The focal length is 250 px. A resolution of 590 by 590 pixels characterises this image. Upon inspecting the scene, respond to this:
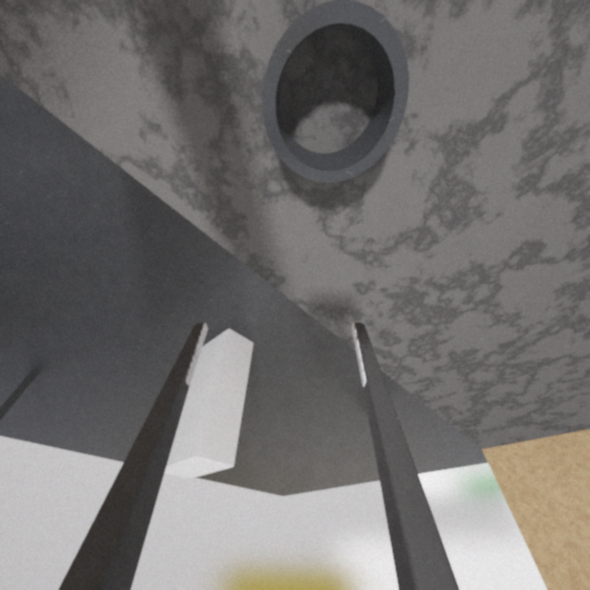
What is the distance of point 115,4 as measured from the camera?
16.7 cm

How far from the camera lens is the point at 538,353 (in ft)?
1.408

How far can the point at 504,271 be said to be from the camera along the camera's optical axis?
0.312 m

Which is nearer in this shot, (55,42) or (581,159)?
(55,42)

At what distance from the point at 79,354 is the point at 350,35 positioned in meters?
2.205

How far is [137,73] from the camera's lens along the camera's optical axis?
190mm

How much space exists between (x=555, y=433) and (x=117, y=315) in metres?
1.870

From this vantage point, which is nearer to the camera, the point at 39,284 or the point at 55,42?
the point at 55,42

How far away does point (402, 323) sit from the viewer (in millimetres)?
382

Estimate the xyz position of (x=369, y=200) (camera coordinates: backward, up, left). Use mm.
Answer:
(-254, 94, -74)

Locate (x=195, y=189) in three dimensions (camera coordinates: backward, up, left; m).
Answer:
(-0.248, 0.103, 0.097)

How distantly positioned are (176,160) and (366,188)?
178mm

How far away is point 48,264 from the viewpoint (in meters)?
1.194

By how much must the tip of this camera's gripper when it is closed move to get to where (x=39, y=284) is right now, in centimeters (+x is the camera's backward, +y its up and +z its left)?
(-116.0, 6.5, 127.8)

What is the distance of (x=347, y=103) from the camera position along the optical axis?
0.201m

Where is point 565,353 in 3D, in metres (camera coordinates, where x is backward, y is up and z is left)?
(-0.428, -0.098, -0.455)

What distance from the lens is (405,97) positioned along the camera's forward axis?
0.160 metres

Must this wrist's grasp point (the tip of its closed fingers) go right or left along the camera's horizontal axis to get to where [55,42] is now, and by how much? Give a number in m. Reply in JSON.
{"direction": "left", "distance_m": 0.162}

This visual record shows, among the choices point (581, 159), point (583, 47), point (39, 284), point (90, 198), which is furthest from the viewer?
point (39, 284)

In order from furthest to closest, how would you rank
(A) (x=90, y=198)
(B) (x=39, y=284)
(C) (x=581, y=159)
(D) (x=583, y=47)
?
1. (B) (x=39, y=284)
2. (A) (x=90, y=198)
3. (C) (x=581, y=159)
4. (D) (x=583, y=47)

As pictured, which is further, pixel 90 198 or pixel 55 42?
pixel 90 198

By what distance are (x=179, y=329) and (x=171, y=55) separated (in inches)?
59.06

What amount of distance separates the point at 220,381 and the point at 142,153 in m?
1.206

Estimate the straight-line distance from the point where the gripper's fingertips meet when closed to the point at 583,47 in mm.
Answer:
287

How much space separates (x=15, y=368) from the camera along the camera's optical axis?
1834mm

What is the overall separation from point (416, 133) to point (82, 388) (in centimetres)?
270.3
